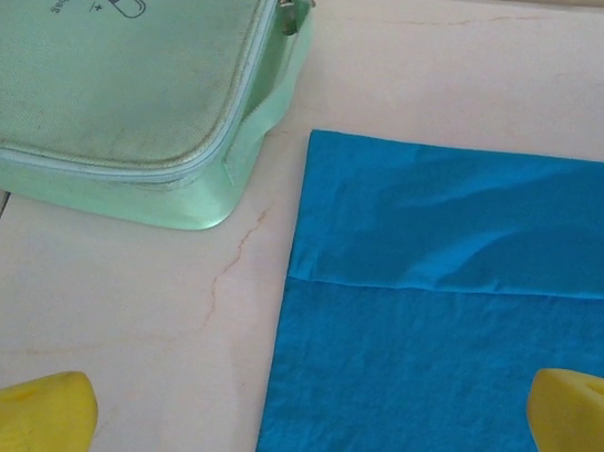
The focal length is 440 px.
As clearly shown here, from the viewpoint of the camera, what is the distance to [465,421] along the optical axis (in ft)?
0.87

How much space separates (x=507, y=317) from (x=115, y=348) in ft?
0.87

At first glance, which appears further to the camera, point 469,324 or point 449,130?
point 449,130

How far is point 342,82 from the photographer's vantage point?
0.36m

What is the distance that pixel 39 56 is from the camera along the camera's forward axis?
271 mm

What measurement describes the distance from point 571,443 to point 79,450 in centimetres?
9.7

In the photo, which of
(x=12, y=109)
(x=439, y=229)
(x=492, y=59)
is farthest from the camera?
(x=492, y=59)

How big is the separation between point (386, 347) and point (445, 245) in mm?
81

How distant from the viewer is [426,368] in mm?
277

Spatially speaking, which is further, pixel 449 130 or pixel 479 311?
pixel 449 130

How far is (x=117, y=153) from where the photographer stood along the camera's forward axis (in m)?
0.24

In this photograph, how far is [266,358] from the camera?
0.29 meters

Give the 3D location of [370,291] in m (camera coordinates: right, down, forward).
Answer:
(0.047, 0.045, 0.297)

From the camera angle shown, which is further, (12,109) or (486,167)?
(486,167)

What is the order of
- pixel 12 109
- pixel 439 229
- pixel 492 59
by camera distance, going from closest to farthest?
pixel 12 109
pixel 439 229
pixel 492 59

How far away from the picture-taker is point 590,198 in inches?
12.13

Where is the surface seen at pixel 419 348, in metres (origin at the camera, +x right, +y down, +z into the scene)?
(0.077, 0.080, 0.282)

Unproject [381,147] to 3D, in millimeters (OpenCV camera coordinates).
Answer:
(59, -59, 327)

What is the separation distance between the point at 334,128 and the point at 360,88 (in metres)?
0.04

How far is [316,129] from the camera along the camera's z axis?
33.1 centimetres

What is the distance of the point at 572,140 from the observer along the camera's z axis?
330mm

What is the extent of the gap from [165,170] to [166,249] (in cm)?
9.4

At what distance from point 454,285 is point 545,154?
129 mm
